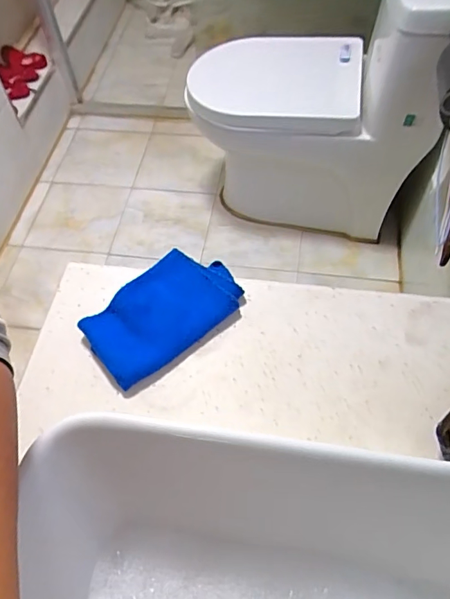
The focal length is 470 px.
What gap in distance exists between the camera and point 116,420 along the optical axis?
0.903 feet

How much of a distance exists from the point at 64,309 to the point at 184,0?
1979 millimetres

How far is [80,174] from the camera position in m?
1.67

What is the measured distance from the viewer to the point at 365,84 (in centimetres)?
131.7

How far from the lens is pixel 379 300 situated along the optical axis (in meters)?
0.47

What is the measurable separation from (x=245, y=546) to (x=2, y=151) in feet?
4.64

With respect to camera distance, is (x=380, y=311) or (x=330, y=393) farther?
(x=380, y=311)

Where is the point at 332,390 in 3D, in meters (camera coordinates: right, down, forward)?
(0.093, 0.081, 0.414)

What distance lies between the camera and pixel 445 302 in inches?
18.24

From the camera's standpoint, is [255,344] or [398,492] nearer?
[398,492]

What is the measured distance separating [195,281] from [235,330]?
0.212 feet

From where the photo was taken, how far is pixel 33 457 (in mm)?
271

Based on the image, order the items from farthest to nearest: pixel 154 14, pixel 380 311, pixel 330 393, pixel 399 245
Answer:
pixel 154 14 > pixel 399 245 > pixel 380 311 > pixel 330 393

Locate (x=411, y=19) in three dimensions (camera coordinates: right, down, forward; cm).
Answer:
(35.5, -53.3, 97.3)

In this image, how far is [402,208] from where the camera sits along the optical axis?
136.3cm

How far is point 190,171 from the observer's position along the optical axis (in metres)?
1.65

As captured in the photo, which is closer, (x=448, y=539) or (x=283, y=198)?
(x=448, y=539)

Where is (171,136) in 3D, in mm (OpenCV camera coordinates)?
(-195, -575, 1741)

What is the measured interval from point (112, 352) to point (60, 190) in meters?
1.38

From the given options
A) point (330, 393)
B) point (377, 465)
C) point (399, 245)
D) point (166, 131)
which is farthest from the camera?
point (166, 131)

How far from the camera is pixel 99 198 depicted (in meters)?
1.68

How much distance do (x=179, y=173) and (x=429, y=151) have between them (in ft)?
2.58

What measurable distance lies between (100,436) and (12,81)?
1611mm
